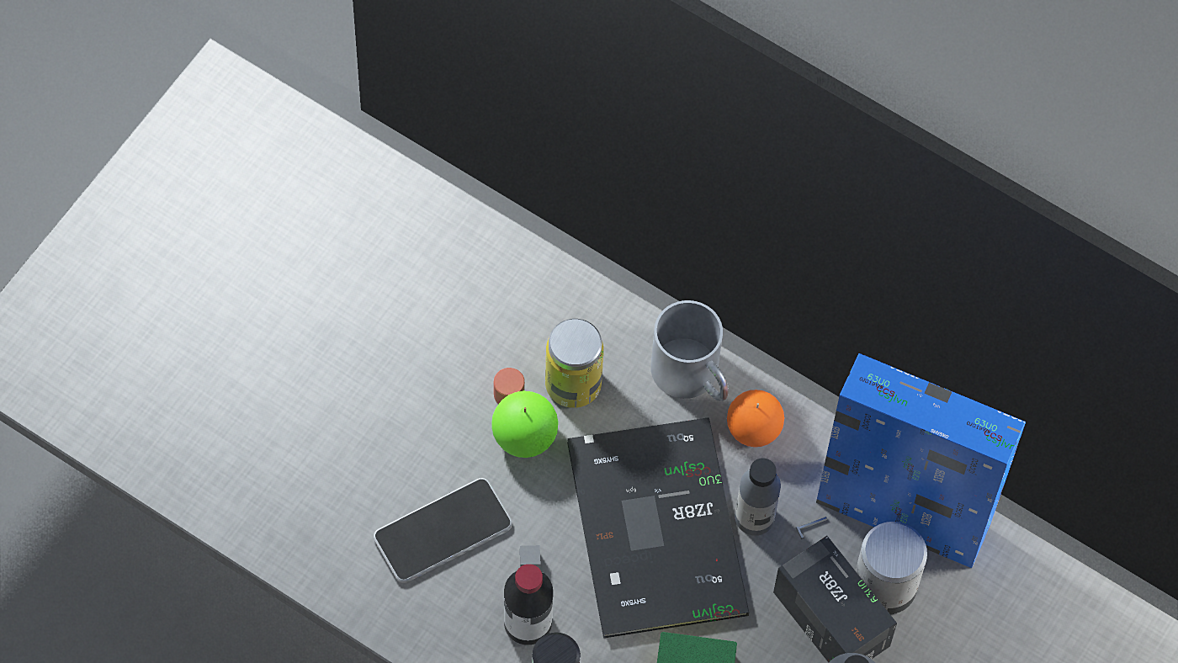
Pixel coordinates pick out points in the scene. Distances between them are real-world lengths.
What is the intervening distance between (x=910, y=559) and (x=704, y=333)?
39.3 cm

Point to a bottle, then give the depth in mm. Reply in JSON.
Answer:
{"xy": [758, 498], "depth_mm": 3845}

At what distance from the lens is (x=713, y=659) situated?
3.828 m

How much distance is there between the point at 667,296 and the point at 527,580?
1087 mm

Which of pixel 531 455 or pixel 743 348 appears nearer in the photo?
pixel 531 455

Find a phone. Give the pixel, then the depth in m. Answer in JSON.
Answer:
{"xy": [443, 530], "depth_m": 3.922}

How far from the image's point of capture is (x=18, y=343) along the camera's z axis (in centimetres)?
402.1

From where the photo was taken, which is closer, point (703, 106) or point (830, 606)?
point (830, 606)

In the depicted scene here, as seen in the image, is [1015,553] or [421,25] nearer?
[1015,553]

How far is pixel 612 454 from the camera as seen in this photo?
3.964 m

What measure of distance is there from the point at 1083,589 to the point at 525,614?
656mm

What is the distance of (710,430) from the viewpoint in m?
3.981

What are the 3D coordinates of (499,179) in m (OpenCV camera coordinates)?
(-0.127, -0.215, 4.802)

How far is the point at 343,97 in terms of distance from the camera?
490.1 cm

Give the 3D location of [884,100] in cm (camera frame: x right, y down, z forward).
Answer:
(42.9, -33.5, 492.0)

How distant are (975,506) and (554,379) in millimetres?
520

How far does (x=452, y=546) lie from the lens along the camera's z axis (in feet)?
12.841

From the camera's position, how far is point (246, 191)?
13.503 feet

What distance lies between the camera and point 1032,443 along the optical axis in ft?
14.684
